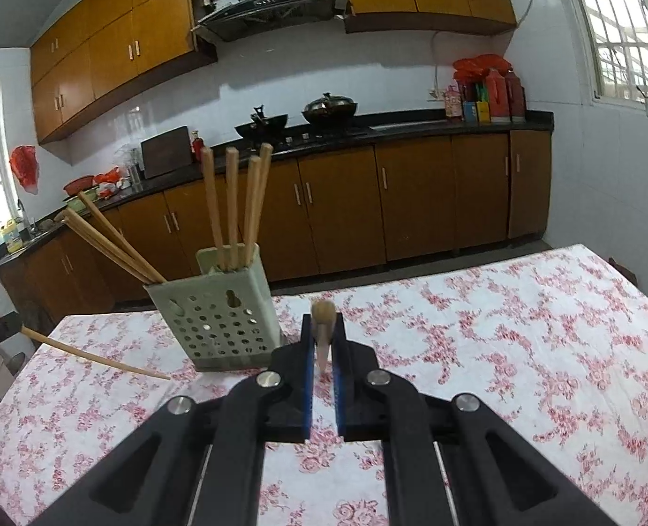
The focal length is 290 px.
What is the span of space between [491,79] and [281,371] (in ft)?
6.233

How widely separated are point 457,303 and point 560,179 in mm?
1591

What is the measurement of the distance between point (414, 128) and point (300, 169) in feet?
2.214

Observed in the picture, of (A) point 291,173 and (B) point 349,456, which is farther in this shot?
(A) point 291,173

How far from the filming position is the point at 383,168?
1328 millimetres

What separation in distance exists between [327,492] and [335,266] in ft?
4.657

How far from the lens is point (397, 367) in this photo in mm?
301

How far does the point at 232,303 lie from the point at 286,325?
0.415ft

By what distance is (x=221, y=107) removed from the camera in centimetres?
163.2

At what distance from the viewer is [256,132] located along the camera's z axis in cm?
138.6

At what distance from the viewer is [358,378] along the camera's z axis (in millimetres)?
78

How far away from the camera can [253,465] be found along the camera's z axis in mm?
48

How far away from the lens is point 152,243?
1477 mm

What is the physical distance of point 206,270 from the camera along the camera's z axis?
327 mm

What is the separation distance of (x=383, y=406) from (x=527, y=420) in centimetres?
24.8

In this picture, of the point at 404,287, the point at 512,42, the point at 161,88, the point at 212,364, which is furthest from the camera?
the point at 161,88

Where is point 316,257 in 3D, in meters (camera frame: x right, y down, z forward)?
(-0.042, -0.028, 1.561)

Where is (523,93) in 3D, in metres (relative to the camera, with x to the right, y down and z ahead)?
(1.307, -1.086, 1.293)

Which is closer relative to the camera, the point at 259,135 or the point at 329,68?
the point at 259,135

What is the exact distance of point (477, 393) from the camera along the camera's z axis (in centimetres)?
24.4

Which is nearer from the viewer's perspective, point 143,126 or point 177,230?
point 177,230

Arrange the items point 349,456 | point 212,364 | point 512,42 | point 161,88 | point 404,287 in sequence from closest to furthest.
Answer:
point 349,456 < point 212,364 < point 404,287 < point 512,42 < point 161,88

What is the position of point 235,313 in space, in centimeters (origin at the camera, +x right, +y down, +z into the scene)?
(-9.5, 5.5, 29.6)
